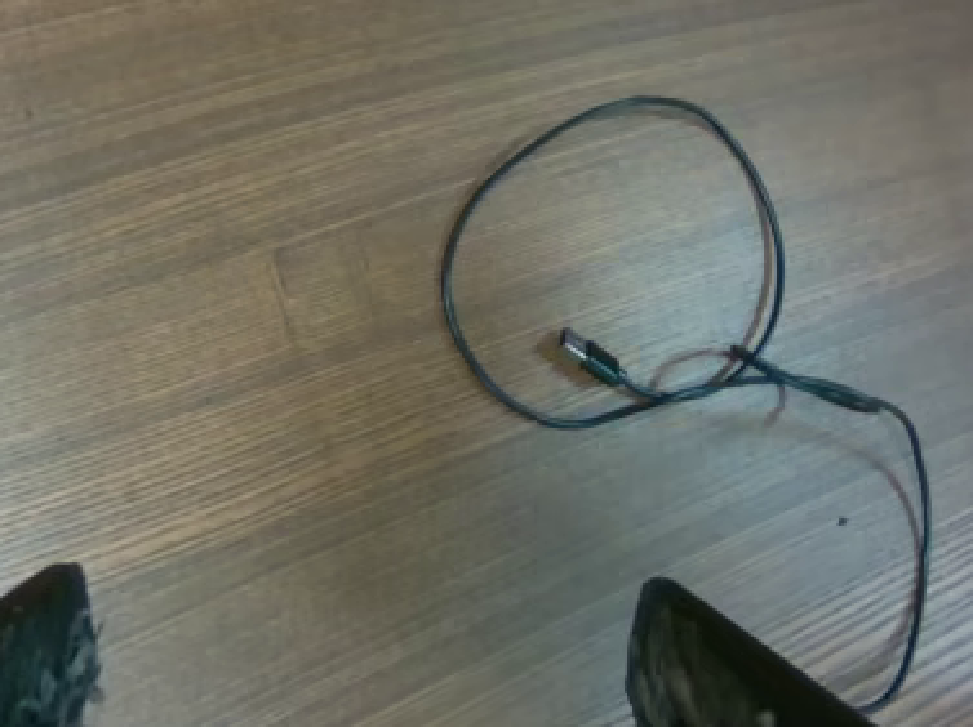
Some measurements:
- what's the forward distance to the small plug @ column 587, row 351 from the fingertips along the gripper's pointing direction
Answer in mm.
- 250 mm
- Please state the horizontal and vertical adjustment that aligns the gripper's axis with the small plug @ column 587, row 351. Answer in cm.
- 9.4 cm to the right and 10.2 cm down
